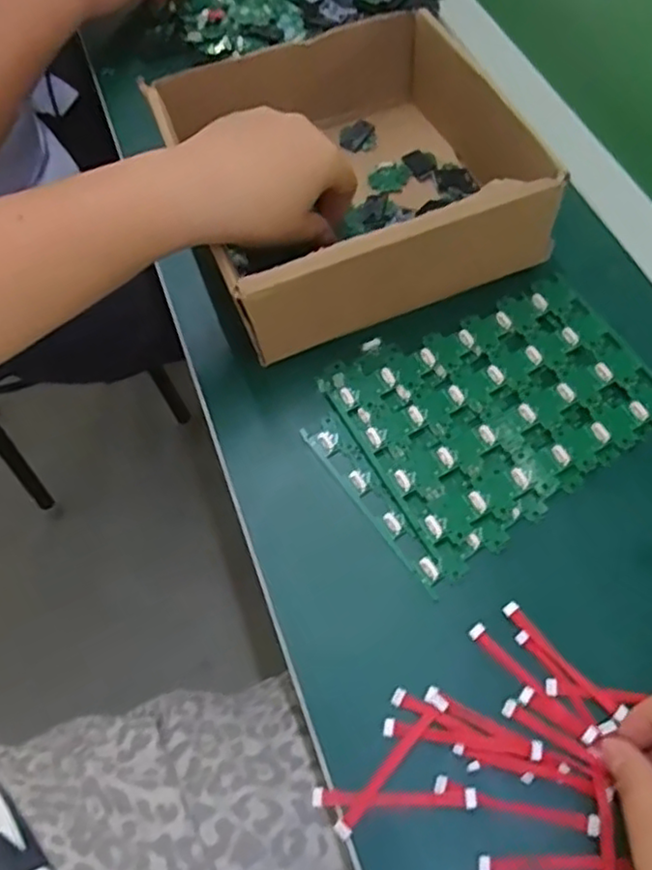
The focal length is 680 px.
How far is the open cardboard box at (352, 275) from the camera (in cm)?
45.6
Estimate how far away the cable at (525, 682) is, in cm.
32.5
